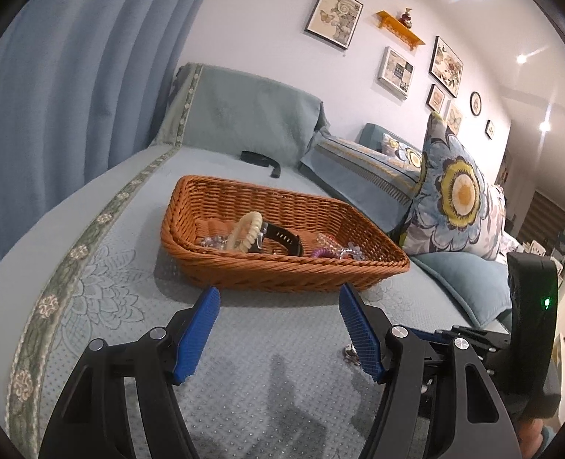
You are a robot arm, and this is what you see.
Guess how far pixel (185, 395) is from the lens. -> 112 mm.
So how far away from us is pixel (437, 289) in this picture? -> 406 mm.
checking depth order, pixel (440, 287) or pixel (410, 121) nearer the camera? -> Pixel (440, 287).
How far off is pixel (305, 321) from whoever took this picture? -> 213 mm.
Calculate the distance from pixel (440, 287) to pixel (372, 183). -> 403 mm.
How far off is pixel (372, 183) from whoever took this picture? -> 699 mm.
